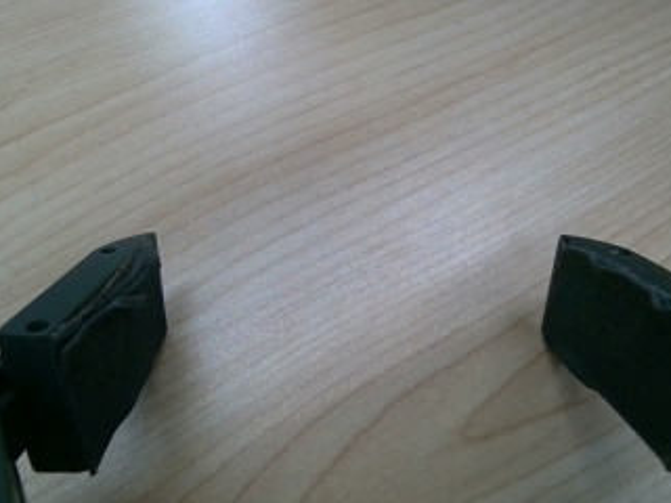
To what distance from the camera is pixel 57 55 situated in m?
0.133

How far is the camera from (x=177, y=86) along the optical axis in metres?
0.129

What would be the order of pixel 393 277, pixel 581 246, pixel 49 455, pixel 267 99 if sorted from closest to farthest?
pixel 49 455 < pixel 581 246 < pixel 393 277 < pixel 267 99

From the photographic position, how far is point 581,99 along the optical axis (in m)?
0.133

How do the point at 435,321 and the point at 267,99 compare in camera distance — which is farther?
the point at 267,99

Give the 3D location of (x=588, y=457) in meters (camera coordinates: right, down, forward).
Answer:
(0.049, 0.041, 0.092)

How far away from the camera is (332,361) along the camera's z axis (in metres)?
0.097

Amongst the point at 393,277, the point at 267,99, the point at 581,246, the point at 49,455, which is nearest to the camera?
the point at 49,455

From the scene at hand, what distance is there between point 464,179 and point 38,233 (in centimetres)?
10.7

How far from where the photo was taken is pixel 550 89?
13.4 cm

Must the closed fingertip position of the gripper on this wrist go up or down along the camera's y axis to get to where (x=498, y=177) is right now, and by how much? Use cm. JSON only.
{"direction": "up", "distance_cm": 2.1}

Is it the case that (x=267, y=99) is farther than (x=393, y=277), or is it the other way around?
(x=267, y=99)

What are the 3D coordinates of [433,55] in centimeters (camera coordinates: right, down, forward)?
(2.9, -5.9, 13.9)

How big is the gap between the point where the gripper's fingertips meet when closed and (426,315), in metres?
0.023

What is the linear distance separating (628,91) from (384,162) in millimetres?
76

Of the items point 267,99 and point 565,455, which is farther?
point 267,99

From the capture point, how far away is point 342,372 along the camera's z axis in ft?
0.316

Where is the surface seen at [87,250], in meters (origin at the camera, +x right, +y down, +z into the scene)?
(-0.059, 0.000, 0.105)

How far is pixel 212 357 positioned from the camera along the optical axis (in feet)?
0.315

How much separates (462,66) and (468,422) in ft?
0.330

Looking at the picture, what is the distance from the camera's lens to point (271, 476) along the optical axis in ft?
0.285

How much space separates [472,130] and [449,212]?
0.091ft

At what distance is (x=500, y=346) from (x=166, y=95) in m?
0.110

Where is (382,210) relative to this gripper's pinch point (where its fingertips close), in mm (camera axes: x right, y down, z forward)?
(8, -12, 2)

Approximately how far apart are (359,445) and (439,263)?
4.5cm

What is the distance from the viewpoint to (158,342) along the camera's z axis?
0.093 metres

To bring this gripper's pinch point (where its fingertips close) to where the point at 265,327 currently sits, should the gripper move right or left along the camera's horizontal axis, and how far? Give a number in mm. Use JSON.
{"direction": "left", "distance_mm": 19}
